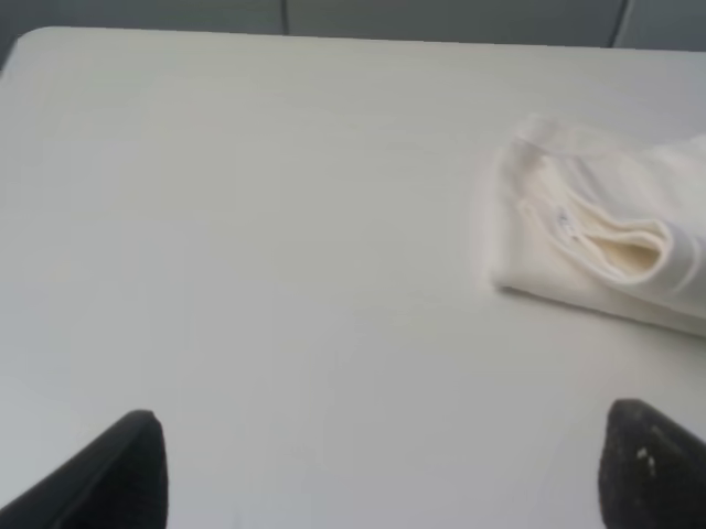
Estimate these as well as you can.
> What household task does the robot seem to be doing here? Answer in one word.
Folding
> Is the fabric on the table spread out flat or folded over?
It is loosely folded over on itself.
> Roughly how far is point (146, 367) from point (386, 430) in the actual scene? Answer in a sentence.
Point (146, 367) and point (386, 430) sit about 15.2 centimetres from each other.
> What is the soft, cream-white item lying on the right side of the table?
It looks like a cloth, probably a towel.
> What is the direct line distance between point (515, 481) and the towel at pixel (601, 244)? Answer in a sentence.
A string stretched from point (515, 481) to the towel at pixel (601, 244) would measure 16.8 centimetres.
